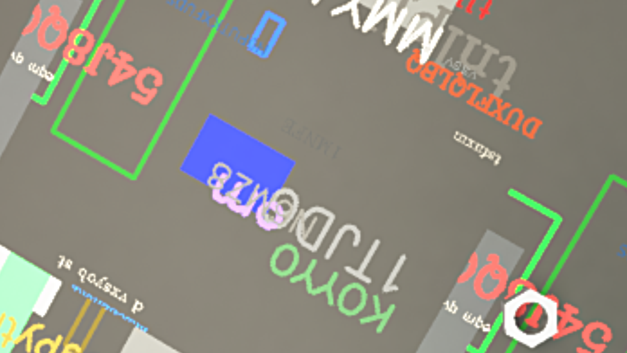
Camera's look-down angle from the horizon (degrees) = 80
